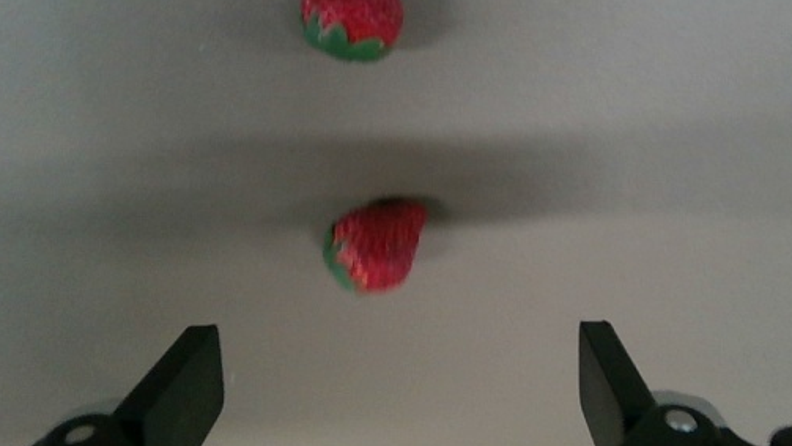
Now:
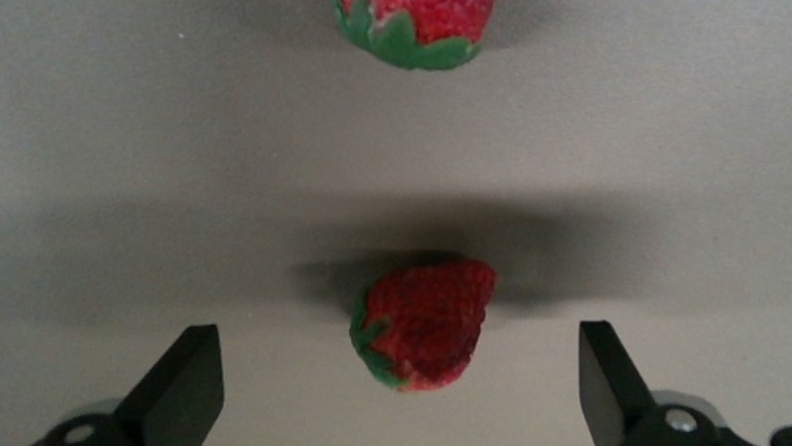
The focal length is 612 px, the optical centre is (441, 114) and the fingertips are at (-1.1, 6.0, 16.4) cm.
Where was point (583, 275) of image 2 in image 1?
[518, 196]
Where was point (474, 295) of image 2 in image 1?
[410, 221]
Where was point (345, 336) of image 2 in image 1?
[317, 252]
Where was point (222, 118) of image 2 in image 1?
[227, 101]
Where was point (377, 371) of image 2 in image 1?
[339, 276]
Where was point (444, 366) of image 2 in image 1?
[390, 276]
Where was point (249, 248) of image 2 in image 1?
[245, 190]
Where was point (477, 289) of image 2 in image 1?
[412, 218]
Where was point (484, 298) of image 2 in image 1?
[417, 229]
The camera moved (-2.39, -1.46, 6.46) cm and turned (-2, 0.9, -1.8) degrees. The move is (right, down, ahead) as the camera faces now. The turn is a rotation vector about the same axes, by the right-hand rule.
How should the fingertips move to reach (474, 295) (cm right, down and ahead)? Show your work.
Same point in image 1: (410, 221)
Lens distortion: small
With the camera's turn undone = (410, 221) rotated by (2, -0.9, 1.8) degrees = (398, 198)
Disparity in y = 198 - 295 = -97 px
Pixels from centre = 198 - 114 = 84 px
Depth = (focal length × move down - pixels from centre × move ahead) / disparity = (612 × (-1.46) - 84 × 6.46) / (-97) = (-893.52 - 542.64) / (-97) = -1436.16 / (-97) = 14.8 cm
Right of the camera = (x - centre x) × depth / focal length = (474 - 441) × 14.8 / 612 = 0.8 cm
Down from the camera = (y - centre y) × depth / focal length = (295 - 114) × 14.8 / 612 = 4.4 cm
Offset = (right, down, depth) - fingertips = (0.8, 4.4, 14.8) - (-1.1, 6.0, 16.4) = (1.9, -1.6, -1.6) cm
Would closing now pinch that exact spot? maybe
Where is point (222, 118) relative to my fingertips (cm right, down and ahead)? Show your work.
Same point in image 1: (227, 101)
Lens distortion: small
With the camera's turn undone = (227, 101) rotated by (2, -0.9, 1.8) degrees = (217, 73)
Disparity in y = 73 - 118 = -45 px
Pixels from centre = 73 - 114 = -41 px
Depth = (focal length × move down - pixels from centre × move ahead) / disparity = (612 × (-1.46) - (-41) × 6.46) / (-45) = (-893.52 - (-264.86)) / (-45) = -628.66 / (-45) = 14.0 cm
Right of the camera = (x - centre x) × depth / focal length = (222 - 441) × 14.0 / 612 = -5.0 cm
Down from the camera = (y - centre y) × depth / focal length = (118 - 114) × 14.0 / 612 = 0.1 cm
Offset = (right, down, depth) - fingertips = (-5.0, 0.1, 14.0) - (-1.1, 6.0, 16.4) = (-3.9, -5.9, -2.4) cm
Would closing now pinch that exact spot? no
